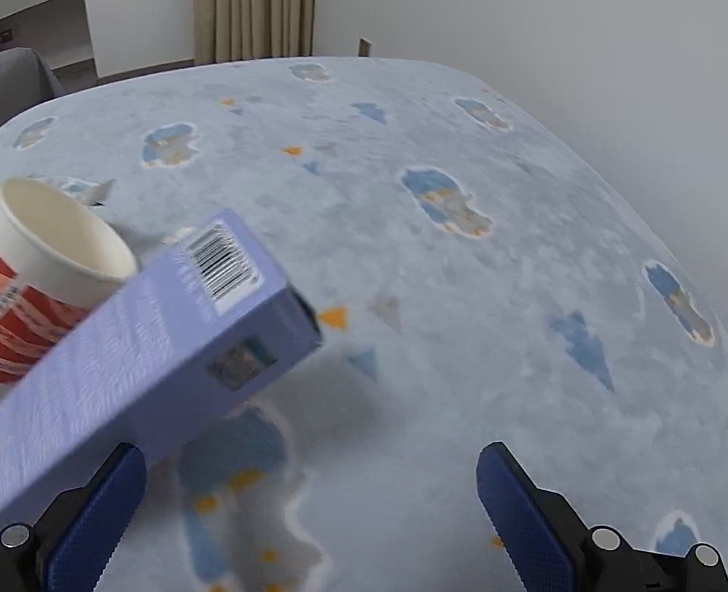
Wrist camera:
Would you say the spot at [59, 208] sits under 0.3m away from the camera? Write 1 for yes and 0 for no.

1

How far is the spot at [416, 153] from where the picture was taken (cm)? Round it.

~34cm

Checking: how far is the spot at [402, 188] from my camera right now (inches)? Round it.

~12in

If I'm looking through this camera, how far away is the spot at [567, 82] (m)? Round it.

~0.53m

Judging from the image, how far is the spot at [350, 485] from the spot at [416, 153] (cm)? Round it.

~28cm

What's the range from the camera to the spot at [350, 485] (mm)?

~151mm

